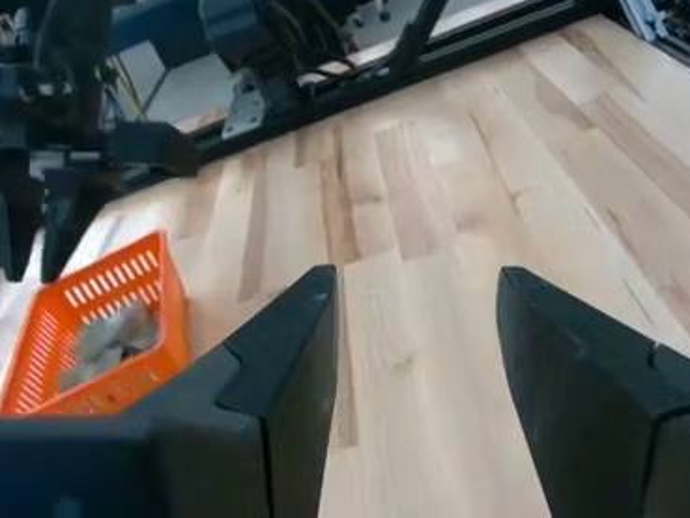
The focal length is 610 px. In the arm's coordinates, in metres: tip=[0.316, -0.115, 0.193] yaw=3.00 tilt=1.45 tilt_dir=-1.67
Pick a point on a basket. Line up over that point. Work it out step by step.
Basket: pixel (131, 275)
Going straight down, the gripper lands: below the picture
Gap right in the picture ≈ -0.253 m
Gap up in the picture ≈ 0.306 m
Picture right, in the arm's axes = (cos(yaw), sin(yaw)) = (cos(3.00), sin(3.00)) = (-0.990, 0.141)
Picture up, in the arm's axes = (-sin(yaw), cos(yaw)) = (-0.141, -0.990)
Move = gap right × picture right + gap up × picture up = -0.253 × (-0.990, 0.141) + 0.306 × (-0.141, -0.990) = (0.207, -0.339) m
New position = tip + move = (0.316, -0.115) + (0.207, -0.339) = (0.523, -0.454) m
Length of the move = √(0.207² + (-0.339)²) = 0.397 m
Lined up to begin with (within 0.02 m)? 0.397 ≥ 0.02, so no
